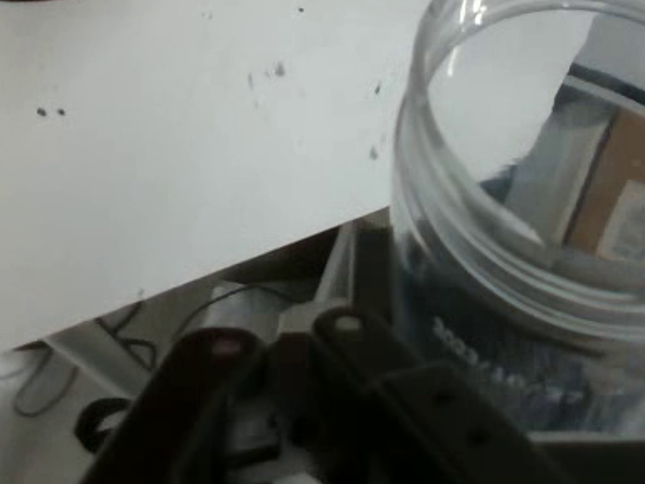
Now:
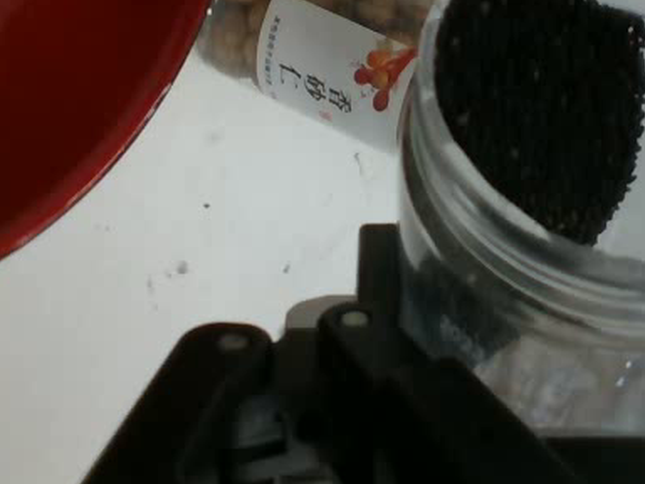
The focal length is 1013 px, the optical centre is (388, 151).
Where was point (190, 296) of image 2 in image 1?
[288, 100]
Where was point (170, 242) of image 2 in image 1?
[267, 42]
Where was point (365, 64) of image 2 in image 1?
out of view
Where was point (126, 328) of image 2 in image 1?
[229, 121]
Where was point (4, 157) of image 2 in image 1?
out of view
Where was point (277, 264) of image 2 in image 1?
[369, 84]
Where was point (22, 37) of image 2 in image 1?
out of view
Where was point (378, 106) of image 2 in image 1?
out of view
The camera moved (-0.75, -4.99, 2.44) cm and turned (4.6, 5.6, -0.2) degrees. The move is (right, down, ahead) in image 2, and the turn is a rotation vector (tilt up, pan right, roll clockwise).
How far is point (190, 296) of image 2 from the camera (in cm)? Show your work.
In image 1: (288, 100)
Lens distortion: small
With the camera's turn undone = (288, 100) rotated by (-4.6, -5.6, 0.2) degrees = (187, 181)
Parallax in y = 181 - 296 = -115 px
Pixels from centre = 181 - 151 = 30 px
Depth = (focal length * move down - pixels from centre * move ahead) / parallax = (1013 * (-4.99) - 30 * 2.44) / (-115) = (-5054.87 - 73.2) / (-115) = -5128.07 / (-115) = 44.6 cm
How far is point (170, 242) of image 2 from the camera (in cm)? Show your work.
In image 1: (267, 42)
Lens distortion: small
With the camera's turn undone = (267, 42) rotated by (-4.6, -5.6, 0.2) degrees = (166, 122)
Parallax in y = 122 - 242 = -120 px
Pixels from centre = 122 - 151 = -29 px
Depth = (focal length * move down - pixels from centre * move ahead) / parallax = (1013 * (-4.99) - (-29) * 2.44) / (-120) = (-5054.87 - (-70.76)) / (-120) = -4984.11 / (-120) = 41.5 cm
